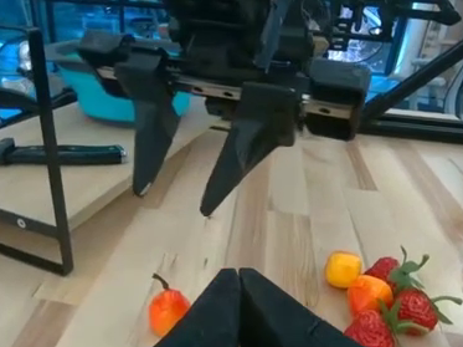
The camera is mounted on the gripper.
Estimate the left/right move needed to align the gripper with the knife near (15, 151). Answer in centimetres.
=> left: 19.5
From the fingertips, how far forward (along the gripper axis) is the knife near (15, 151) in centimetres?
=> 28.6
